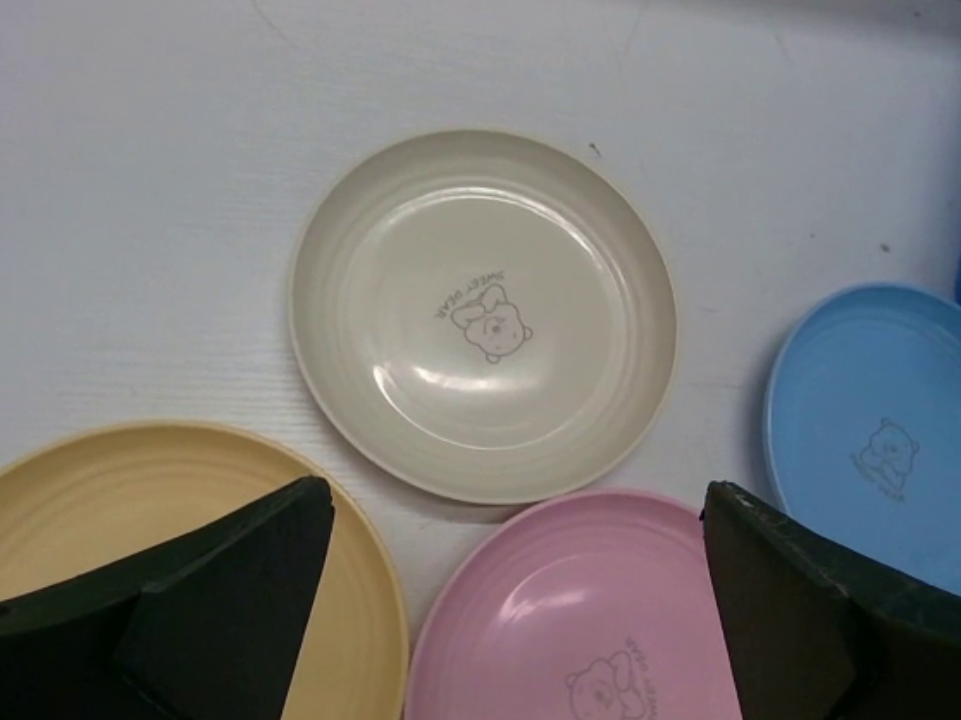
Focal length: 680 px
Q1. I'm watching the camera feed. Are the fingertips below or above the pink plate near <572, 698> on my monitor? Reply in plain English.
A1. The fingertips appear above the pink plate near <572, 698> in the shot.

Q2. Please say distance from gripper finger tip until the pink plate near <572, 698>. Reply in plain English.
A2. Estimated at 21.2 cm.

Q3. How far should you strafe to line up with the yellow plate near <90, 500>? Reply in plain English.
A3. That's 18.9 cm left.

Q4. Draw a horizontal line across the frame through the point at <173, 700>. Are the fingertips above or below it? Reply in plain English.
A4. In the frame, the fingertips are above the point at <173, 700>.

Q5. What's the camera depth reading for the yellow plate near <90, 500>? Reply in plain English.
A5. Looks like 28.9 cm.

